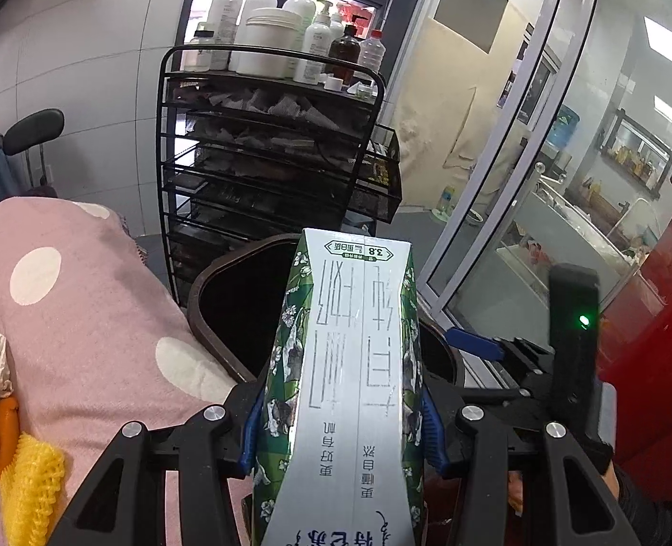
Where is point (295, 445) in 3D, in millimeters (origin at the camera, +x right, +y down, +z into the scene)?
(-10, 43, 64)

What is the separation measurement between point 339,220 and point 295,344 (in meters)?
0.540

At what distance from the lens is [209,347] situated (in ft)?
0.804

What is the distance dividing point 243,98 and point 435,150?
150.2 cm

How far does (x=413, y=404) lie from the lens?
74 mm

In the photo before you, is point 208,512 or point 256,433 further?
point 256,433

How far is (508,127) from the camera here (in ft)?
2.670

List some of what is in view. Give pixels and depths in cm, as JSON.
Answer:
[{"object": "milk carton", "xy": [344, 407], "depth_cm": 7.0}]

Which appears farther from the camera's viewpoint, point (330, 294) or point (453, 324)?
point (453, 324)

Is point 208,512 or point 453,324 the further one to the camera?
point 453,324

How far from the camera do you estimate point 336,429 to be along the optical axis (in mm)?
67

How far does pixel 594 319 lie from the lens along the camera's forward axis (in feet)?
0.309

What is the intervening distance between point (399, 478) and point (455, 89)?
1867 millimetres

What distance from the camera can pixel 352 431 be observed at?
6.7cm

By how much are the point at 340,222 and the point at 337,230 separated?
0.060ft

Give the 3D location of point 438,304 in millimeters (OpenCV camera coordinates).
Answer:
(446, 133, 1216)

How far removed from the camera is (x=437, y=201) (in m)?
2.043

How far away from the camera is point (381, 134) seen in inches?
29.94
